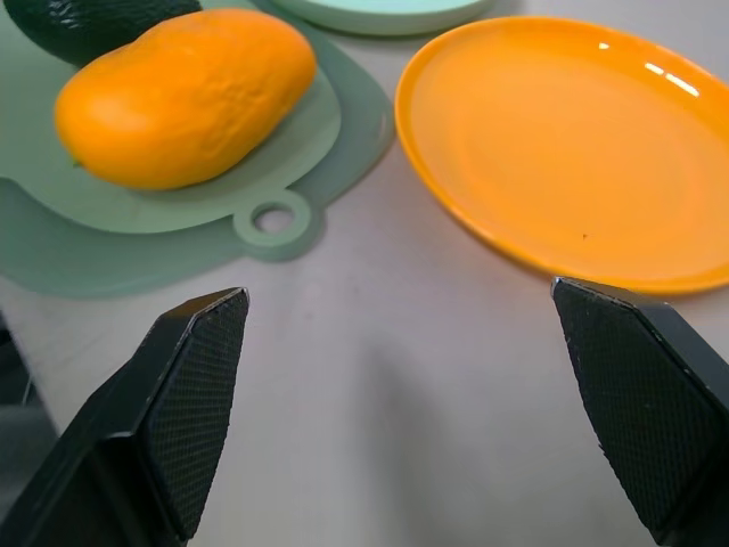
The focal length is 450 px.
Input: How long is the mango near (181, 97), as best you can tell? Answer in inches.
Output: 4.2
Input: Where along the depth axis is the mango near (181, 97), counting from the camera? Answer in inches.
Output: 6.2
